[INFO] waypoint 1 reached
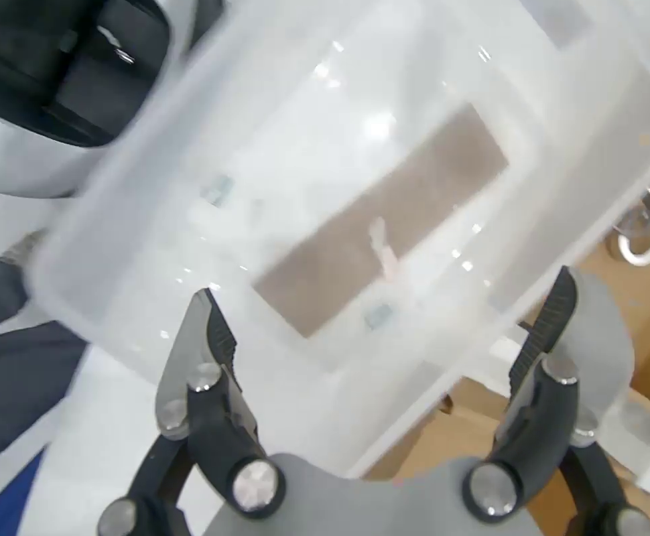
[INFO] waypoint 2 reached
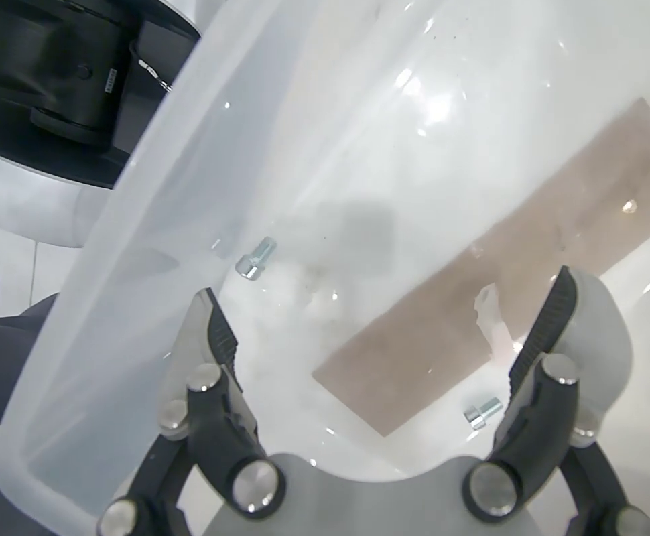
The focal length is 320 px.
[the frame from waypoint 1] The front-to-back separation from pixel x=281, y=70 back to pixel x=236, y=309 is 42 millimetres.
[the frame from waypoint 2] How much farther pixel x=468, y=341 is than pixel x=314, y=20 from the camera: 35 millimetres.
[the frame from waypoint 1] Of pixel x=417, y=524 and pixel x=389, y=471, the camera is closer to pixel x=417, y=524.
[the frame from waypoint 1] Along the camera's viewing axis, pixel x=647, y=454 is 254 millimetres out.
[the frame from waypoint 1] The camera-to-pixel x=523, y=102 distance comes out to 224 millimetres.
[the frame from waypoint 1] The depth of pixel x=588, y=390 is 67 millimetres.
